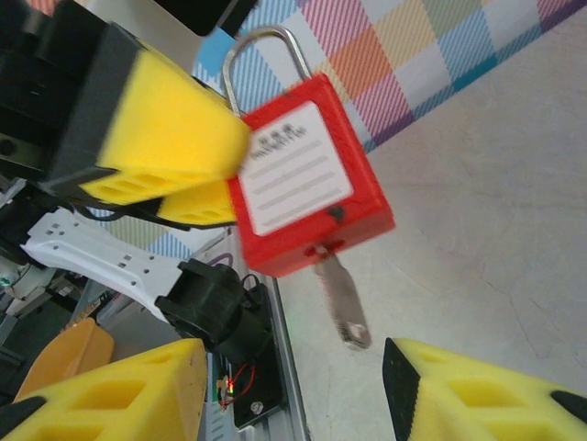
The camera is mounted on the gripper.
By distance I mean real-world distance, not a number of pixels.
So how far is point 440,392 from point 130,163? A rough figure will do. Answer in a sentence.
The segment joining point 440,392 and point 130,163 has a length of 9 centimetres.
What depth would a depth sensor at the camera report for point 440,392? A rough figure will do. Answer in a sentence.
In this image, the depth of point 440,392 is roughly 6 centimetres.
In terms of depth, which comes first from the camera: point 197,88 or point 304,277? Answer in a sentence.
Comparing point 197,88 with point 304,277, the nearer to the camera is point 197,88.
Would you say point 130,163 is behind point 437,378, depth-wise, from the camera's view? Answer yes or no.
Yes.
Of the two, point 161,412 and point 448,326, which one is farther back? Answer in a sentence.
Ranking point 161,412 and point 448,326 by depth, the farther comes out as point 448,326.
